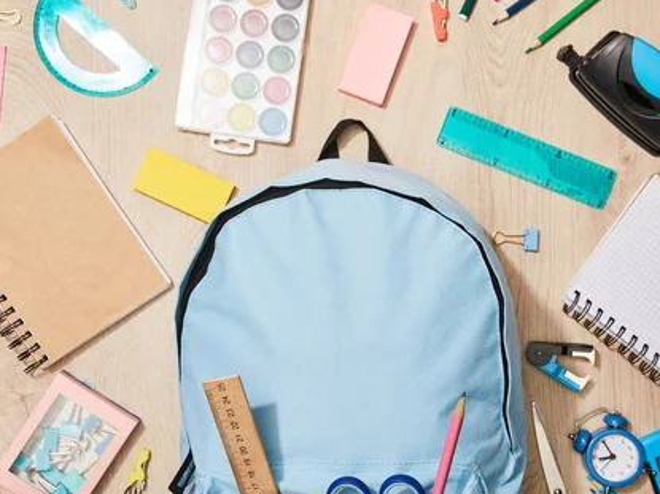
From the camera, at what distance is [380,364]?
733mm

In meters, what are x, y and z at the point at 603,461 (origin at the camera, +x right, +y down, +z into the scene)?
(0.27, 0.21, 0.88)

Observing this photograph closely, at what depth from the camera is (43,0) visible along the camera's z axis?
0.91m

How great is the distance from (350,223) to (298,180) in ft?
0.21

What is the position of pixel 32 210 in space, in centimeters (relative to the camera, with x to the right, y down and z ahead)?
(-30, -4, 90)

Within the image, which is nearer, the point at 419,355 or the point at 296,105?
the point at 419,355

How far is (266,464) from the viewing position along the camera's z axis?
2.40ft

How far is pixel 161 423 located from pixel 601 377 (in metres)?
0.45

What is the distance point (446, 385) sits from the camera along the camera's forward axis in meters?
0.74

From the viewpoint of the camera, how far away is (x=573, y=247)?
0.90 metres

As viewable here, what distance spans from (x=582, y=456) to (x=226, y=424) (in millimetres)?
379

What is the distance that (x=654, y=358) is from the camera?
2.91 ft

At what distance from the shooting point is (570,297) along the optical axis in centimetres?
89

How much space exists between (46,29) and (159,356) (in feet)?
1.14

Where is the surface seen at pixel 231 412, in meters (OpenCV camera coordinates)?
(-0.08, 0.13, 0.73)

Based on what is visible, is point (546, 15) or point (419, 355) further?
point (546, 15)

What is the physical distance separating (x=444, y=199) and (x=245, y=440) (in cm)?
28

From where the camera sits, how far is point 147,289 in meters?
0.90

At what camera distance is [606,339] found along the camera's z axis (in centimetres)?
89

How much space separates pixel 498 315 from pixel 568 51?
0.93 ft
